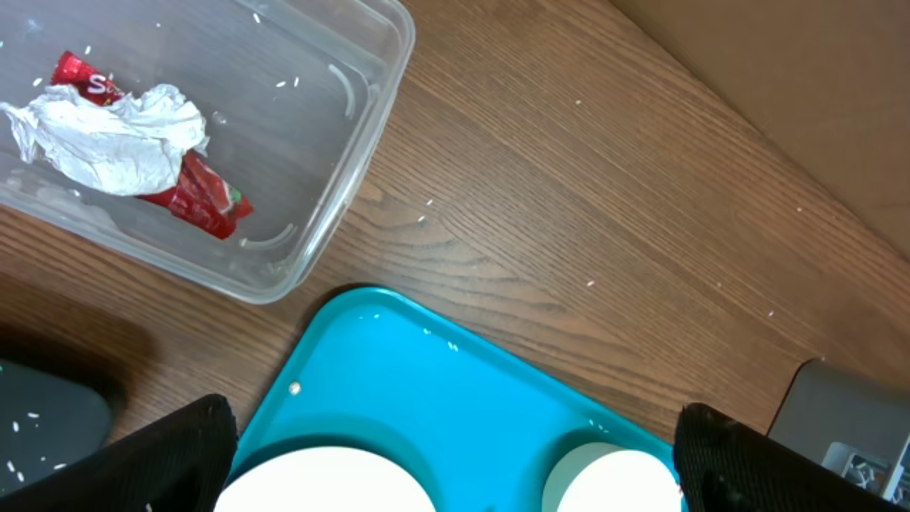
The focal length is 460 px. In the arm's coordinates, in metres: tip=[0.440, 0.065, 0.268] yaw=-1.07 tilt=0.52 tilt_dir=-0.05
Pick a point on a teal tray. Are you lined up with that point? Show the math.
Teal tray: pixel (418, 396)
Where the gripper would land: (353, 295)
Gap right in the image ≈ 0.053 m
Gap up in the image ≈ -0.083 m
Image right, in the arm's axes = (cos(yaw), sin(yaw)) = (cos(-1.07), sin(-1.07)) = (0.480, -0.877)
Image up, in the arm's axes = (-sin(yaw), cos(yaw)) = (0.877, 0.480)
Move = gap right · image right + gap up · image up = 0.053 · (0.480, -0.877) + (-0.083) · (0.877, 0.480) = (-0.047, -0.086) m
New position = tip + move = (0.440, 0.065) + (-0.047, -0.086) = (0.393, -0.021) m
Distance to move = √((-0.047)² + (-0.086)²) = 0.098 m
Lined up (within 0.02 m)? 0.098 ≥ 0.02, so no
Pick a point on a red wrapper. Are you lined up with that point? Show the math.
Red wrapper: pixel (204, 199)
Where the gripper would land: (353, 295)
Gap right in the image ≈ -0.096 m
Gap up in the image ≈ 0.065 m
Image right, in the arm's axes = (cos(yaw), sin(yaw)) = (cos(-1.07), sin(-1.07)) = (0.480, -0.877)
Image up, in the arm's axes = (-sin(yaw), cos(yaw)) = (0.877, 0.480)
Move = gap right · image right + gap up · image up = -0.096 · (0.480, -0.877) + 0.065 · (0.877, 0.480) = (0.011, 0.115) m
New position = tip + move = (0.440, 0.065) + (0.011, 0.115) = (0.451, 0.180) m
Distance to move = √(0.011² + 0.115²) = 0.116 m
Lined up (within 0.02 m)? 0.116 ≥ 0.02, so no
